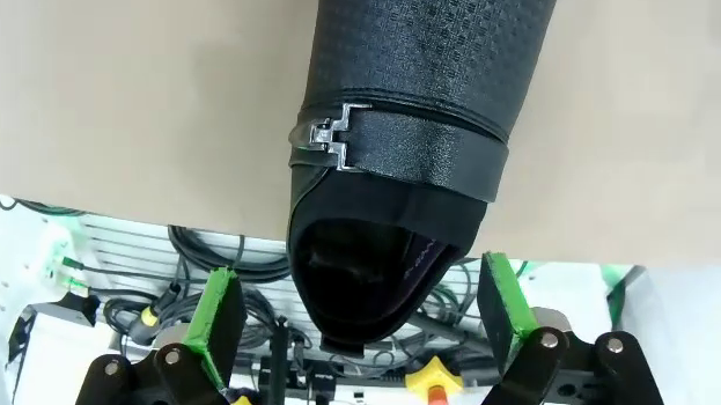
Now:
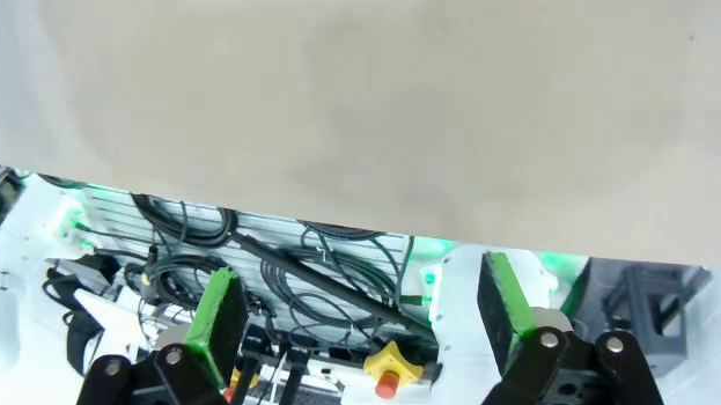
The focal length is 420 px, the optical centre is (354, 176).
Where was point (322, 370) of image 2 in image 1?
[354, 395]
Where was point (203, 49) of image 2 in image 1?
[563, 89]
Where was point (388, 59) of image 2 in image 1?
[692, 129]
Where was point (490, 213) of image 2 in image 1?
[675, 239]
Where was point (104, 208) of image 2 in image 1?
[99, 238]
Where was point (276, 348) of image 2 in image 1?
[302, 380]
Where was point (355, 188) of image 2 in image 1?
[604, 227]
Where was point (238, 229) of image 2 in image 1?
hidden
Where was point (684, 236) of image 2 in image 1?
out of view
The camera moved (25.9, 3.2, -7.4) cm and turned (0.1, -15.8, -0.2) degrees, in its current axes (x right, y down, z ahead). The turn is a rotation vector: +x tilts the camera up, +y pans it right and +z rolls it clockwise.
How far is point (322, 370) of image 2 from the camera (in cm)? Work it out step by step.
In image 1: (354, 395)
Lens distortion: too large to triangulate
Depth ≈ 77.8 cm
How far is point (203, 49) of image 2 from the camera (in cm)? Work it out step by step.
In image 1: (563, 89)
Lens distortion: too large to triangulate
Depth ≈ 24.1 cm
